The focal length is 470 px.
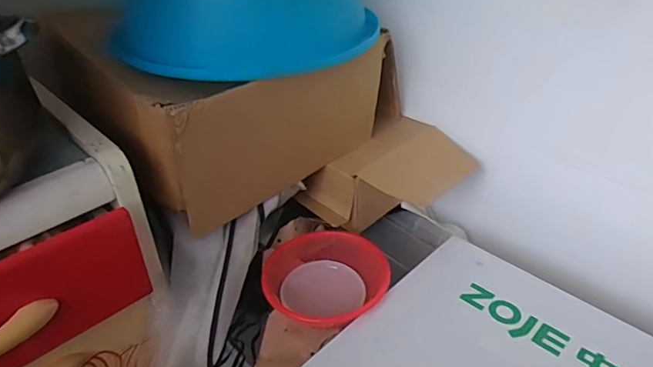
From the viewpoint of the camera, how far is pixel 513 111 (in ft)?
2.78

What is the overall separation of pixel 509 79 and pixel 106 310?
2.370 ft

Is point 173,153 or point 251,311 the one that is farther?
point 251,311

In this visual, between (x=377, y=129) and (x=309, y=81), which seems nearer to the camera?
(x=309, y=81)

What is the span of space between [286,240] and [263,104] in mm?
218

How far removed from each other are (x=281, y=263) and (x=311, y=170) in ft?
0.48

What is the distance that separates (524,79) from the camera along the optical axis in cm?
82.1

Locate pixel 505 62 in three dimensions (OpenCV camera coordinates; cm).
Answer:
(30.9, -21.0, 82.1)

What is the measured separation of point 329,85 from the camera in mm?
662

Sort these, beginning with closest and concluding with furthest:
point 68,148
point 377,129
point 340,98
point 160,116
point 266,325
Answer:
point 160,116
point 68,148
point 266,325
point 340,98
point 377,129

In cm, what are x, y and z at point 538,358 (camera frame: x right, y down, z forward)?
(24.1, 19.9, 54.6)

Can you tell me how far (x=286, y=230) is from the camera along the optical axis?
2.330ft

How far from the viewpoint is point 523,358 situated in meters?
0.55

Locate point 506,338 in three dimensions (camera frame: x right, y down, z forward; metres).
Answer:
(0.212, 0.184, 0.566)

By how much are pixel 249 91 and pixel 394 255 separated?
0.38m

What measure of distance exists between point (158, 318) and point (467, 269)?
0.42 meters

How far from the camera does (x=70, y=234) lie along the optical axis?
446 millimetres

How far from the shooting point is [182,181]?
54.3 cm

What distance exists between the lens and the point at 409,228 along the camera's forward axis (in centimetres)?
79.4

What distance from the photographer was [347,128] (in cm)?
72.3

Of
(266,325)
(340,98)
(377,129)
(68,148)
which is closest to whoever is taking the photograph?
(68,148)

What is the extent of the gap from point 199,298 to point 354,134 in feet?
1.09

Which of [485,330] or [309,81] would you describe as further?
[309,81]
